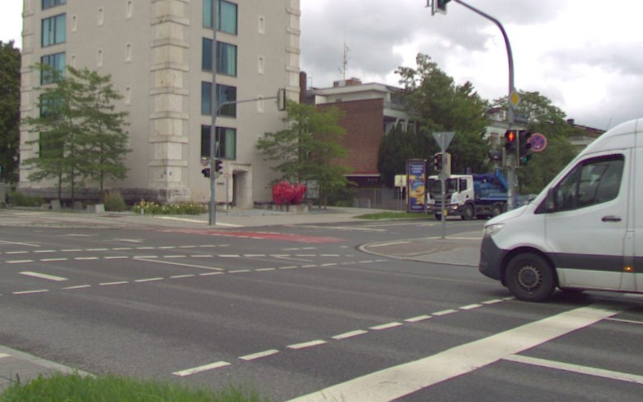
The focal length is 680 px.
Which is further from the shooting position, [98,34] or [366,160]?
[366,160]

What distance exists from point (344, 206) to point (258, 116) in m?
14.2

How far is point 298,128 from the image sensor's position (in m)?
46.9

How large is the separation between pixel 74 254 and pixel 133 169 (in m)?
26.8

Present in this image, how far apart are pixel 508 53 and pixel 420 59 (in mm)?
47872

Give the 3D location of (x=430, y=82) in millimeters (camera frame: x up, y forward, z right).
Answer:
(10545, 62308, 9847)

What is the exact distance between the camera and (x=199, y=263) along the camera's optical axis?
1608 cm

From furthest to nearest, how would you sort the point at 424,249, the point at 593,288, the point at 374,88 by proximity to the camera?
1. the point at 374,88
2. the point at 424,249
3. the point at 593,288

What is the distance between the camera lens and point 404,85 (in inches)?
2562

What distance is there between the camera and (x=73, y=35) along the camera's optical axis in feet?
156

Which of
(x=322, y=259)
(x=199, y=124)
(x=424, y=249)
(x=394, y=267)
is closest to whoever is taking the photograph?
(x=394, y=267)

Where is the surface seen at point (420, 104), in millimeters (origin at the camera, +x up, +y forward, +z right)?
(8546, 61749, 8911)

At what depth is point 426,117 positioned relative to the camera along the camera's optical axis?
63.3 metres

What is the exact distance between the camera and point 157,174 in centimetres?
4189

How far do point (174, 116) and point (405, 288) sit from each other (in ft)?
105

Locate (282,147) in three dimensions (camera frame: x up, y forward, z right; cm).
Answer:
(356, 4622, -274)

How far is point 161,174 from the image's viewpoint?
137 ft

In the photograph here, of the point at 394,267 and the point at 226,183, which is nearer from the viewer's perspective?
the point at 394,267

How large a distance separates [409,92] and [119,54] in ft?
97.6

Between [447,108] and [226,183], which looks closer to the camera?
[226,183]

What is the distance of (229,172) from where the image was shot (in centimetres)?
4568

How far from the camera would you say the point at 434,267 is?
16916 millimetres

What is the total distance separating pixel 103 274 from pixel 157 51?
31.4m
